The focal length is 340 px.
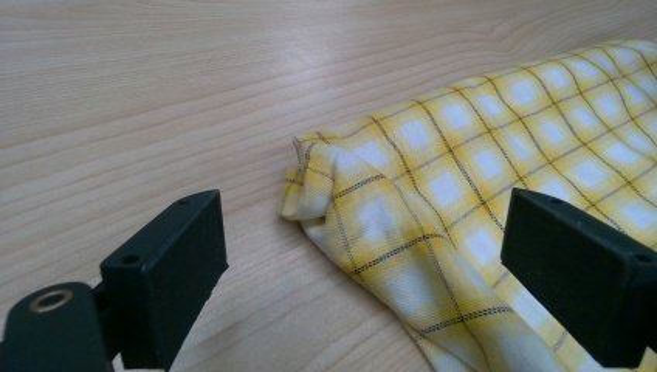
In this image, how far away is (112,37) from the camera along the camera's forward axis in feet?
0.648

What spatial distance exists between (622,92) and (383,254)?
0.724 ft

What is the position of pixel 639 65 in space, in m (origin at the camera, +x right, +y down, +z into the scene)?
(0.228, -0.088, 0.246)

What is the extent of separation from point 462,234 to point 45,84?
8.49 inches

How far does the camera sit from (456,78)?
23.5 cm

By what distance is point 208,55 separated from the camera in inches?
8.01

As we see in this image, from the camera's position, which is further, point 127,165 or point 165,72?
point 165,72

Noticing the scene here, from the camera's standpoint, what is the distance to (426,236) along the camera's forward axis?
0.126 meters

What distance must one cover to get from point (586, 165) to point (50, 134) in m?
0.273

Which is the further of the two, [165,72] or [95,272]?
[165,72]

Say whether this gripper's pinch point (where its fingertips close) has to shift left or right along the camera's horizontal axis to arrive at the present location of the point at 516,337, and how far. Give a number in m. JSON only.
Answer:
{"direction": "right", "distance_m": 0.048}

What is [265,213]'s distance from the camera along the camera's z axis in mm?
148

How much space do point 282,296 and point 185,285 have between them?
0.204ft

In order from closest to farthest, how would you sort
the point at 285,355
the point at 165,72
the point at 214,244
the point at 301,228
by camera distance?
the point at 214,244 → the point at 285,355 → the point at 301,228 → the point at 165,72

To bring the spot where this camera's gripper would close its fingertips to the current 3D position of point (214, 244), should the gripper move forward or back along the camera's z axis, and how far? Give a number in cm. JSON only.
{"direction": "back", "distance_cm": 2.9}

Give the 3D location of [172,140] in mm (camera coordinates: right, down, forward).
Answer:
(-76, -22, 162)

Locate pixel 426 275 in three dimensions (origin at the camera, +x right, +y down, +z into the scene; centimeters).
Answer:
(3.5, 3.2, 12.2)

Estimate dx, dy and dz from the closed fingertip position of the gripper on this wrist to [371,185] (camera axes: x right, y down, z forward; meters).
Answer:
(0.007, -0.008, 0.023)

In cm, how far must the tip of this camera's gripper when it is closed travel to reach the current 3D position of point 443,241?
3.8

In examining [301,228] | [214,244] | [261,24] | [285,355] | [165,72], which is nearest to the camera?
[214,244]

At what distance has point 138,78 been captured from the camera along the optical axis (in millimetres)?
182

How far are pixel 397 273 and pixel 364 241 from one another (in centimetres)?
1.7

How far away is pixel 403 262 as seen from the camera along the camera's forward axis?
12.7 cm

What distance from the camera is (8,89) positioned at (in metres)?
0.163

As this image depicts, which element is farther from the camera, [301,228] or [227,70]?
[227,70]

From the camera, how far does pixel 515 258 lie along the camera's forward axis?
0.086 m

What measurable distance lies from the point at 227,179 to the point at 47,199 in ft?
0.230
